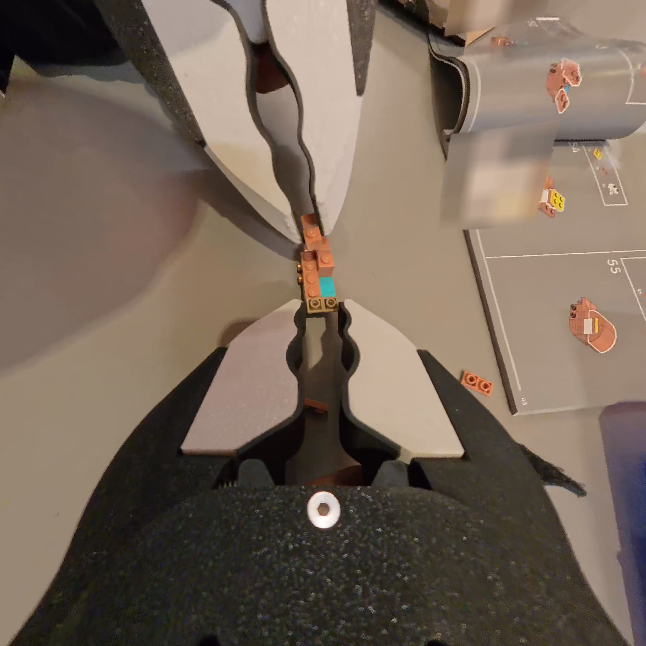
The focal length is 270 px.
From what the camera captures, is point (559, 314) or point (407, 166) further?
point (407, 166)

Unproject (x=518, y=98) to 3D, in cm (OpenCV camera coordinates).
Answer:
(12.2, -14.0, 16.9)

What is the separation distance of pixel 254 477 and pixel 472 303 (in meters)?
0.160

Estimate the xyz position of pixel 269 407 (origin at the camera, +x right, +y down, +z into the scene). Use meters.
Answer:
(-0.014, 0.023, 0.073)

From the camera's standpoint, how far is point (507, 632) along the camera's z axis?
3.8 cm

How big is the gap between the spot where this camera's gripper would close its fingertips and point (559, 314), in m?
0.147

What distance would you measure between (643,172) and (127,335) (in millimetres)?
370

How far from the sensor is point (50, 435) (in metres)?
0.132

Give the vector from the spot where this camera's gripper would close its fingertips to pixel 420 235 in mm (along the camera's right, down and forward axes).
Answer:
(64, -48, 33)

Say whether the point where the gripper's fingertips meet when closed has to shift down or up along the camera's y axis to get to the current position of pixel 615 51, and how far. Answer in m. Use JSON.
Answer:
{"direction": "up", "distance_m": 0.167}

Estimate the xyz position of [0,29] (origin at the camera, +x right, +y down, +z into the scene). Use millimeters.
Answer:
(-208, -189, 175)

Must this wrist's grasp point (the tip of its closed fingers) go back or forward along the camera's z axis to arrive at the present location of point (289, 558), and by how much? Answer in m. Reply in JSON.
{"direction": "back", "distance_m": 0.100}

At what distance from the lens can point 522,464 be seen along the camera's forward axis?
0.062m

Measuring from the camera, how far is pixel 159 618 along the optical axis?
1.50 inches

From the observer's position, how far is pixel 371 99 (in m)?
0.206

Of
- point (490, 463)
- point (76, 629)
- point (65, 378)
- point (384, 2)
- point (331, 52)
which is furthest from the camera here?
point (384, 2)

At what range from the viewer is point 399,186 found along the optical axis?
0.186 meters

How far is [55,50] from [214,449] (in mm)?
294

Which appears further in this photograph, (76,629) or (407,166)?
(407,166)

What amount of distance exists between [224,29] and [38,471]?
0.199 metres

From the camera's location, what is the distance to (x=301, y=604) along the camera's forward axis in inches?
1.55

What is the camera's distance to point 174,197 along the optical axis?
0.172 m

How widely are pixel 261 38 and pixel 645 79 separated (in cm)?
23.7

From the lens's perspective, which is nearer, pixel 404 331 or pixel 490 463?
pixel 490 463

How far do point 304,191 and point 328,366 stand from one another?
0.116 meters

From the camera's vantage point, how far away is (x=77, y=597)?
0.042 meters

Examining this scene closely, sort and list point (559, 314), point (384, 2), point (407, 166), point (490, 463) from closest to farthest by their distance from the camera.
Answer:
point (490, 463)
point (559, 314)
point (407, 166)
point (384, 2)
